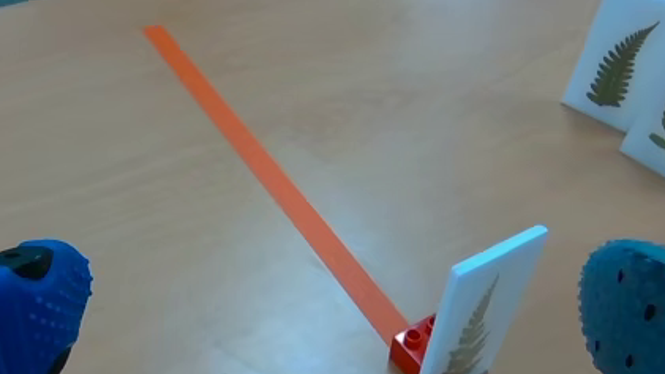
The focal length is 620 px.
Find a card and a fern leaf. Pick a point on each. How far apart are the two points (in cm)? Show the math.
Card: at (487, 286), depth ≈ 27.8 cm
Fern leaf: at (608, 89), depth ≈ 48.7 cm
Offset across the image ≈ 21.6 cm
Depth offset = 48.7 − 27.8 = 20.9 cm
Straight-line distance = √(offset across the image² + depth offset²) = √(21.6² + 20.9²) = 30.1 cm
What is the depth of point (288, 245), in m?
0.402
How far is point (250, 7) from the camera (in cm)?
58.3
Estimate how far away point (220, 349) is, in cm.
35.2
